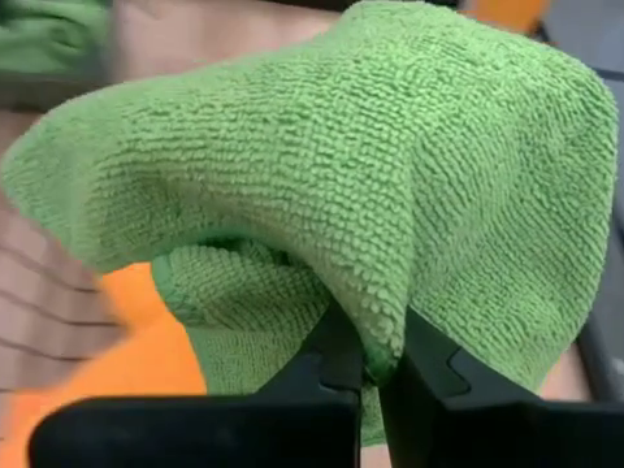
The green towel located at x=373, y=330 and pixel x=39, y=105 sit about 0.453m from each other.
The distance between the lens and the green towel located at x=373, y=330 is 0.081m.
The distance from the camera to pixel x=555, y=212 is 0.110m.
The straight-line distance between pixel x=445, y=339 and pixel x=263, y=30 is 0.537m.
Pixel x=39, y=105 lies at roughly 0.414m from the camera.
The direct distance between pixel x=473, y=70 and pixel x=555, y=212 works out to 0.044m.
Pixel x=190, y=273 and pixel x=612, y=73 are 2.449m apart.
Between pixel x=612, y=73 and pixel x=445, y=339, the object deeper in the scene is pixel x=612, y=73.
